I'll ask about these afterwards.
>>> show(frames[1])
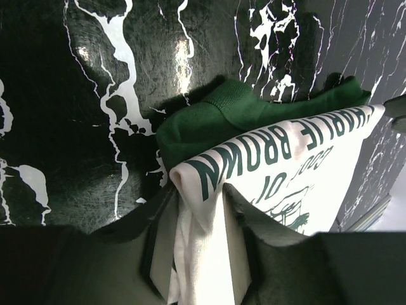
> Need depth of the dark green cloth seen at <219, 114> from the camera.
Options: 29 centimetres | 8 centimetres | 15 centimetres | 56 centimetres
15 centimetres
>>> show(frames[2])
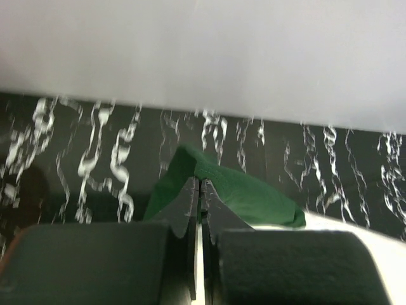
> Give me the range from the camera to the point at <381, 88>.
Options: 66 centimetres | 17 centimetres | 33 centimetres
33 centimetres
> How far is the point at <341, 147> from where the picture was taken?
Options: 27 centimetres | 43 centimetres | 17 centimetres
43 centimetres
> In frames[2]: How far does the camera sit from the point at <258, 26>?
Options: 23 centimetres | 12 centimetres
23 centimetres
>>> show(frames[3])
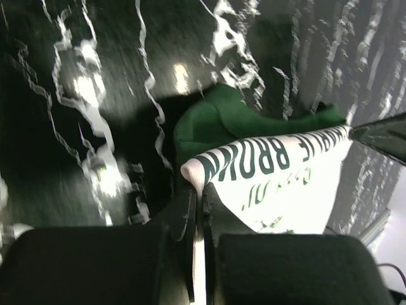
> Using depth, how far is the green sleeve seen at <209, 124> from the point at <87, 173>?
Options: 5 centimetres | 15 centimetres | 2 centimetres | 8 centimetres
8 centimetres
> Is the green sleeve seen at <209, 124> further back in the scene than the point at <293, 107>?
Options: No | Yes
No
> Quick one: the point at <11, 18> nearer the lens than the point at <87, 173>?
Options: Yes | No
Yes
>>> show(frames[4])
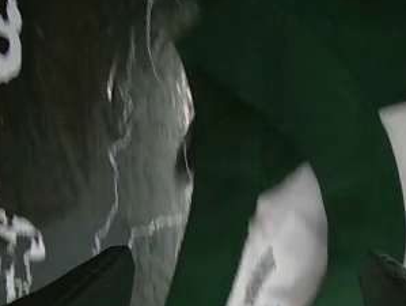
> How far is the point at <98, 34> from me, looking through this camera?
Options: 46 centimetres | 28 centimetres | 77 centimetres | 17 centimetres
17 centimetres
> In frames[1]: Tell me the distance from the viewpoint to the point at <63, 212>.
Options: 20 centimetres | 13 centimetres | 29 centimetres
13 centimetres
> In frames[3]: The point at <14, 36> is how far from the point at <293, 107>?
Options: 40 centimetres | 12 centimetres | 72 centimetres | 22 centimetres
22 centimetres
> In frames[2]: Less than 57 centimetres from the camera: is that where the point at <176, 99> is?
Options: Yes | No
Yes
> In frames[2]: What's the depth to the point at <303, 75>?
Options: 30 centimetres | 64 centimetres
30 centimetres
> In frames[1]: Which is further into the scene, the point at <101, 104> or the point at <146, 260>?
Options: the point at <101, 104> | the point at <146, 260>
the point at <101, 104>
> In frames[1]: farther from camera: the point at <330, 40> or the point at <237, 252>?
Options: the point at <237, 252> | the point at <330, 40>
the point at <330, 40>
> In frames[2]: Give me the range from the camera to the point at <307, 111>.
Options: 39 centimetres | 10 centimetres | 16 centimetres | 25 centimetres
39 centimetres
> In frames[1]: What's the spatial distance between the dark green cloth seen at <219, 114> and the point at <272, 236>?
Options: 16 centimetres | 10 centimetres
10 centimetres
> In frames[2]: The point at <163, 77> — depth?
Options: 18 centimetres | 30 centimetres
30 centimetres
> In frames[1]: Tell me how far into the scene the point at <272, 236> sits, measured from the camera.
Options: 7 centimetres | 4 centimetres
7 centimetres
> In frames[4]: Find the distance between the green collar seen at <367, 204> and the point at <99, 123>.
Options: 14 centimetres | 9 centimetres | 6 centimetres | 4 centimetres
9 centimetres
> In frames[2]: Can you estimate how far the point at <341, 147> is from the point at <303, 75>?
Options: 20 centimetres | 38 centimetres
20 centimetres
